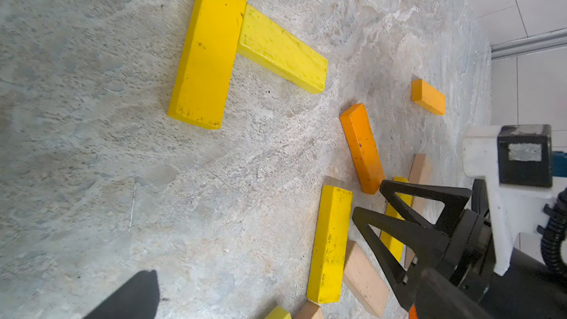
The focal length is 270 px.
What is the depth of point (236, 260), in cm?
18.1
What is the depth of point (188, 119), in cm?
15.5
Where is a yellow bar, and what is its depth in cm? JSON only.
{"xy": [326, 279], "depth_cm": 22.1}
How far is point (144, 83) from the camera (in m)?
0.150
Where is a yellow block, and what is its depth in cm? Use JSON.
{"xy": [198, 98], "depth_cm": 15.6}
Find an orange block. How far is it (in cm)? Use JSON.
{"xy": [355, 123], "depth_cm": 26.0}
